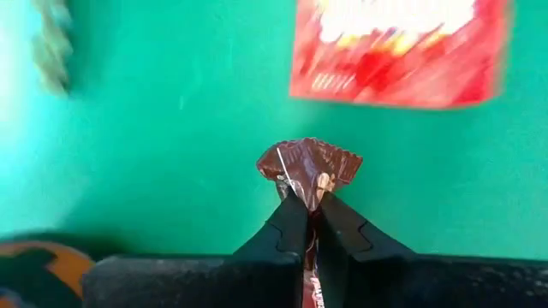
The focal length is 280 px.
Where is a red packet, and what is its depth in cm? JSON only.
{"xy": [396, 52], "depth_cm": 12.2}
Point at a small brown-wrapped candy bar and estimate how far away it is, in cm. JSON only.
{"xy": [311, 167], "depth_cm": 10.0}
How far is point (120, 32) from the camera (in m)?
0.155
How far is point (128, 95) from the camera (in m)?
0.162
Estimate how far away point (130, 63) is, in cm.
15.8
